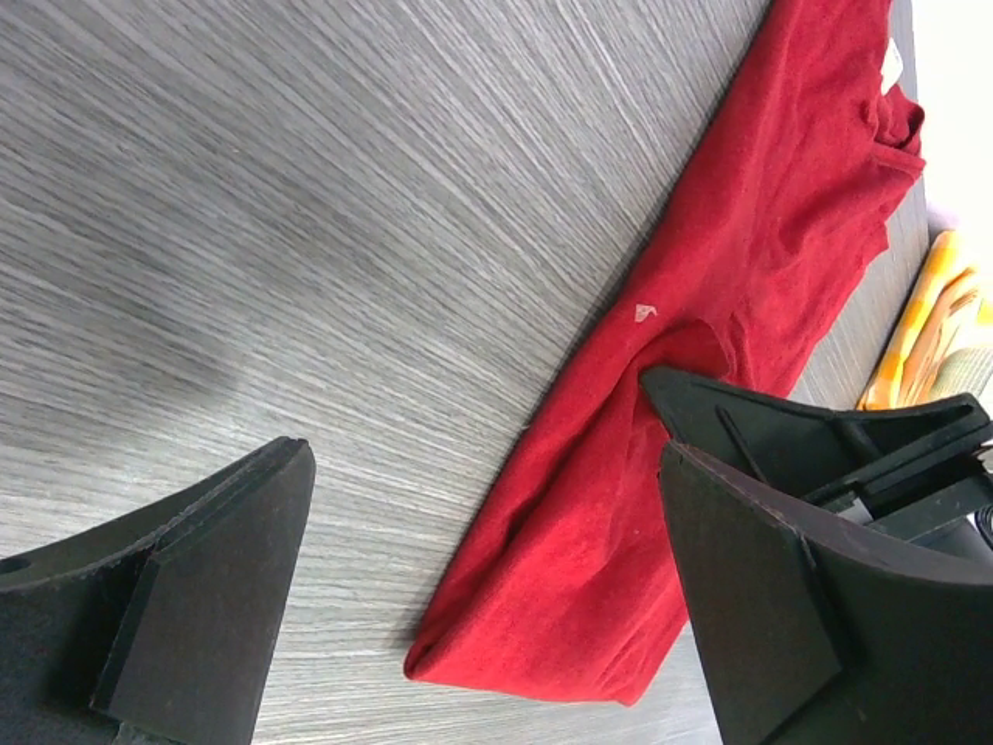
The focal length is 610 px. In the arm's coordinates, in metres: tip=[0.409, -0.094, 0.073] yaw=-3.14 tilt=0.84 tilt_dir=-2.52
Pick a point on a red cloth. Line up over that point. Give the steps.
Red cloth: at (556, 606)
Going straight down, the gripper lands at: (359, 378)
Error right in the image ≈ 0.080 m
Error up in the image ≈ -0.135 m
Image right, in the arm's axes = (cos(yaw), sin(yaw)) = (cos(-3.14), sin(-3.14)) = (-1.000, -0.002)
Image up, in the arm's axes = (-sin(yaw), cos(yaw)) = (0.002, -1.000)
Move = error right · image right + error up · image up = 0.080 · (-1.000, -0.002) + (-0.135) · (0.002, -1.000) = (-0.080, 0.135) m
Target = tip + move = (0.409, -0.094) + (-0.080, 0.135) = (0.329, 0.041) m
Length of the move = √((-0.080)² + 0.135²) = 0.157 m
Lined up to begin with (within 0.02 m)? 0.157 ≥ 0.02, so no
